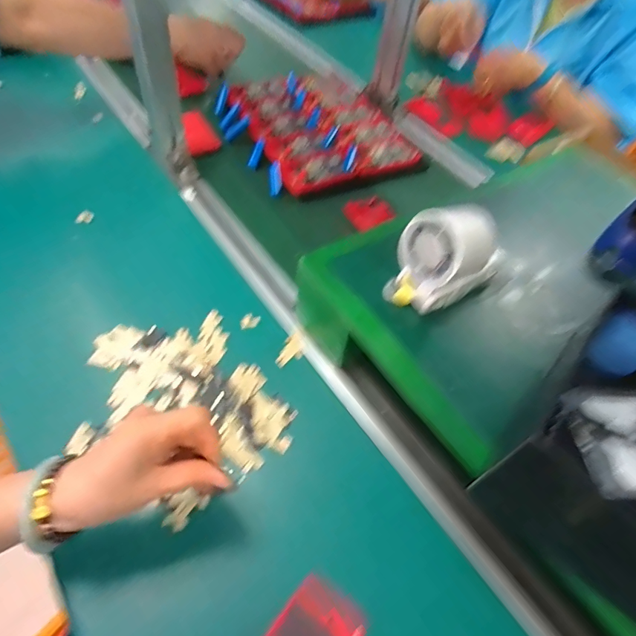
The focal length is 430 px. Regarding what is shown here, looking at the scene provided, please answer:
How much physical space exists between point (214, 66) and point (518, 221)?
0.632 metres

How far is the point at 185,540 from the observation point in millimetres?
415

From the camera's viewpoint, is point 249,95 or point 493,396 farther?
point 249,95

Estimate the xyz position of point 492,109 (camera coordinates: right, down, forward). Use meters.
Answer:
(0.341, -0.406, 0.844)

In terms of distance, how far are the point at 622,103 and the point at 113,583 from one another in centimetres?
110.0

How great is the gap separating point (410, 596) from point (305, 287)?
31.0cm

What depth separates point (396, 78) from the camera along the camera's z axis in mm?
806

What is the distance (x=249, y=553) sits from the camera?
16.69 inches

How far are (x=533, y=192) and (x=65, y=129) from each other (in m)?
0.744

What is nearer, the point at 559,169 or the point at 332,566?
the point at 332,566

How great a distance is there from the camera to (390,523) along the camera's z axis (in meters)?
0.432

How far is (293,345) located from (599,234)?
385mm

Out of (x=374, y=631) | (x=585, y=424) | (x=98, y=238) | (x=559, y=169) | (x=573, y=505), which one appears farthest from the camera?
(x=98, y=238)

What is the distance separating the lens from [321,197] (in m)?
0.671

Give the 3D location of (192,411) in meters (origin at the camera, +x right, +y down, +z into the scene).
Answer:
(-0.086, 0.064, 0.295)

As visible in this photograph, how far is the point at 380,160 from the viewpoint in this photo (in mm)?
717

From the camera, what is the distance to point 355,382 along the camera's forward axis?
1.595 ft

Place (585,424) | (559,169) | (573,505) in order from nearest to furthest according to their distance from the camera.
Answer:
1. (585,424)
2. (573,505)
3. (559,169)

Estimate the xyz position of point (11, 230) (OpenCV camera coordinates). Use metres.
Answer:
(-0.483, -0.138, 0.682)

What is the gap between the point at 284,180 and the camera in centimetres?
66.1

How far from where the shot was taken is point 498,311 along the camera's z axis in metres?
0.449

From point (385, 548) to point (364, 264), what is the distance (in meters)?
0.283

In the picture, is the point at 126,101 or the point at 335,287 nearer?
the point at 335,287
